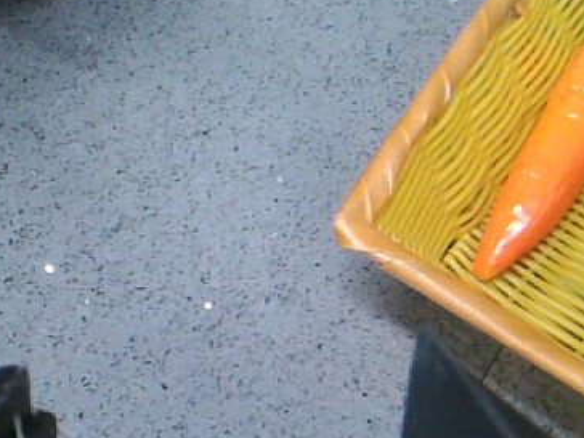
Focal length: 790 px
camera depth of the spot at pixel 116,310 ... 33.4 centimetres
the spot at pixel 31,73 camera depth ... 39.5 centimetres
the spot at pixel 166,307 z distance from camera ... 33.6 centimetres
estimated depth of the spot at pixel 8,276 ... 33.9 centimetres
